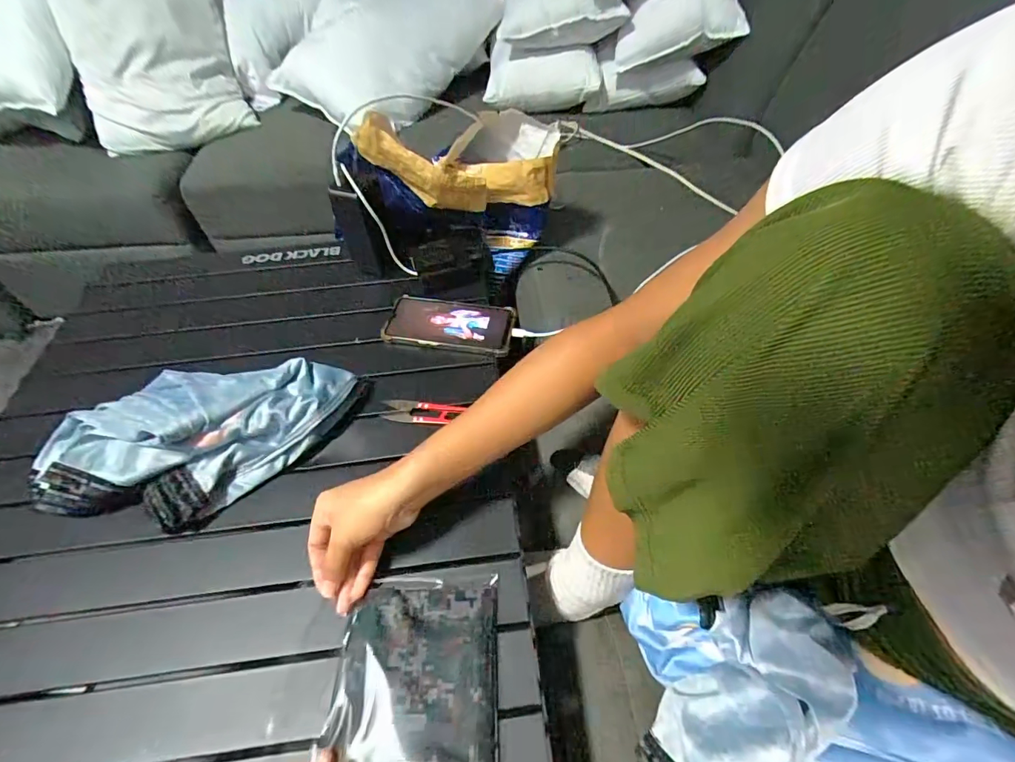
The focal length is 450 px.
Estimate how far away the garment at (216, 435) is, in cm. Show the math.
Opposite edges: (40, 511), (350, 372)
Real span parallel to the image plane ≈ 35.3 cm
Span in the image = sqrt((350 - 40)^2 + (511 - 372)^2) = 340 px
Distance = focal length * real span / span in the image = 450 * 35.3 / 340 = 46.7 cm
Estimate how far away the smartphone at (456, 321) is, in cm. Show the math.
Opposite edges: (388, 319), (512, 333)
Real span parallel to the image plane ≈ 16.5 cm
Span in the image = sqrt((512 - 388)^2 + (333 - 319)^2) = 125 px
Distance = focal length * real span / span in the image = 450 * 16.5 / 125 = 59.4 cm
